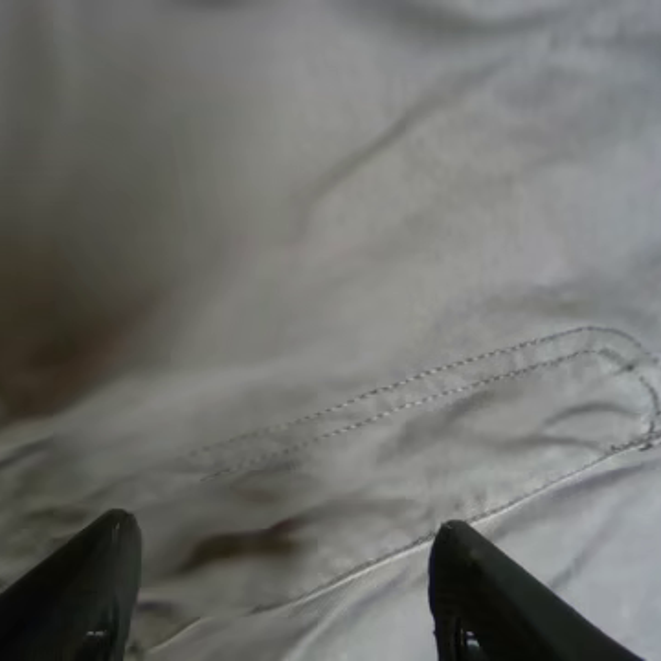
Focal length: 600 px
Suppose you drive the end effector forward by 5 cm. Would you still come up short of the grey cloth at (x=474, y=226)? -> yes
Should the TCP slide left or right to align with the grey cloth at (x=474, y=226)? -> Right.
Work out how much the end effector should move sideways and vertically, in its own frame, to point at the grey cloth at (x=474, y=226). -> 5.1 cm to the right, then 2.6 cm up.
